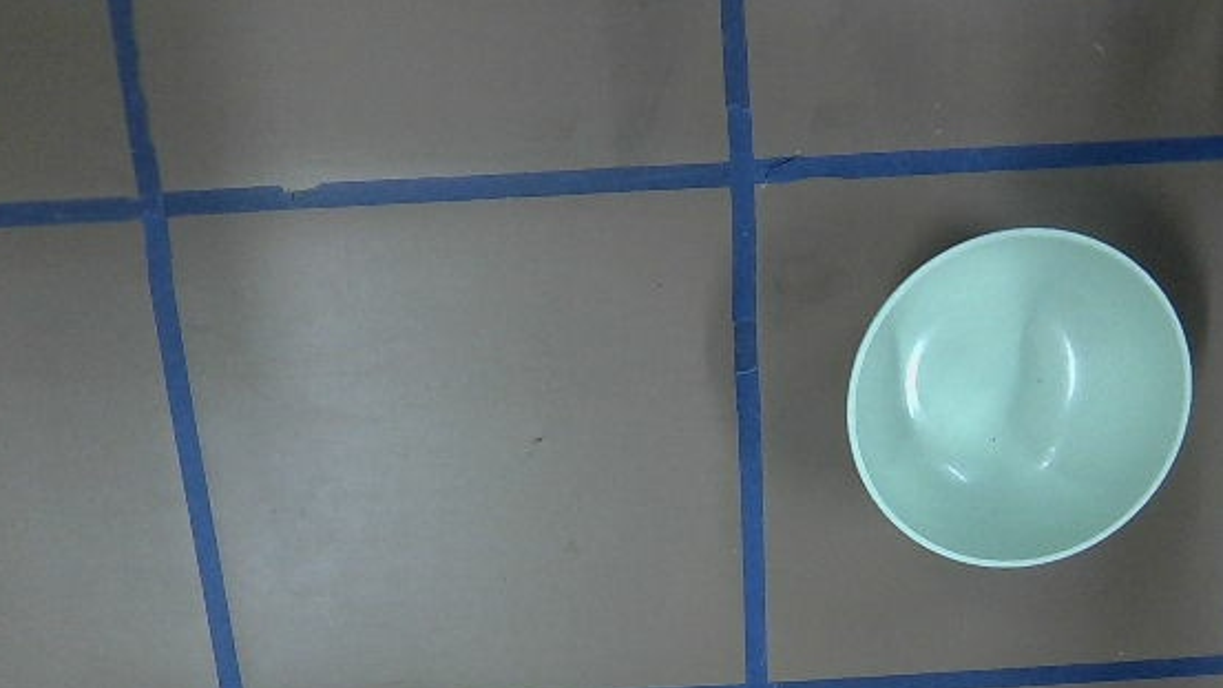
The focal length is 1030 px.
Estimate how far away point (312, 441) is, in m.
0.45
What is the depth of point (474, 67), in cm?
41.5
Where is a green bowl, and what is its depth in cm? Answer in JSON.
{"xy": [1020, 397], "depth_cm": 45.1}
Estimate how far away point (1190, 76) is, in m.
0.42
